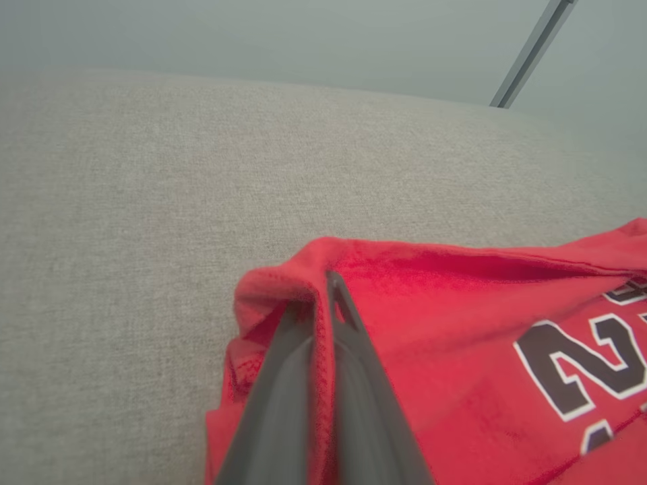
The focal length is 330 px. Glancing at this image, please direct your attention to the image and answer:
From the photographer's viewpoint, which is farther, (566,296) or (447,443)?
(566,296)

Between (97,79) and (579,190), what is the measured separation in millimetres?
399

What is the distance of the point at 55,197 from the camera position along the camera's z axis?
0.16 metres

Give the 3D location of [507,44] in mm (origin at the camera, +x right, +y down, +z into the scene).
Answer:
(365, -394, 653)

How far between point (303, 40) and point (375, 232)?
0.50 meters

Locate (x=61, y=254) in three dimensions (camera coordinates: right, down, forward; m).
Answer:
(-0.110, 0.005, 0.137)

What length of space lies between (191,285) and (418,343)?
0.317 ft

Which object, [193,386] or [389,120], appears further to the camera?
[389,120]

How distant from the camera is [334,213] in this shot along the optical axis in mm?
187

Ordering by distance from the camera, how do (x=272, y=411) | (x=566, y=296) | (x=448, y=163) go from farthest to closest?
(x=448, y=163) > (x=566, y=296) > (x=272, y=411)

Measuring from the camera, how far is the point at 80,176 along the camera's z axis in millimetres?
170

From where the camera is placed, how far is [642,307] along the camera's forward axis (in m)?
0.18

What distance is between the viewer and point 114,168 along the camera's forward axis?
0.586 feet

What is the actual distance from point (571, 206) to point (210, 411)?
0.942 ft

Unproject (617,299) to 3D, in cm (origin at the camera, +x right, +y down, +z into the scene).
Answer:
(17.1, 3.3, 18.3)

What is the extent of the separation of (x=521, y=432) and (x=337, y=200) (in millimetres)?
141

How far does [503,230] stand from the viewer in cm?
21.0

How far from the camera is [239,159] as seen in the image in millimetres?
205

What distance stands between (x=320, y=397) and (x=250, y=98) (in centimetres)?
26.2

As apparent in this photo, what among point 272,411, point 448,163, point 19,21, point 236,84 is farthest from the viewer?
point 19,21

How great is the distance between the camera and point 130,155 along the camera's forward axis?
0.618 feet

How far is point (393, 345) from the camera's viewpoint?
0.13 m

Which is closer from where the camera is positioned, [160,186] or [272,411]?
[272,411]
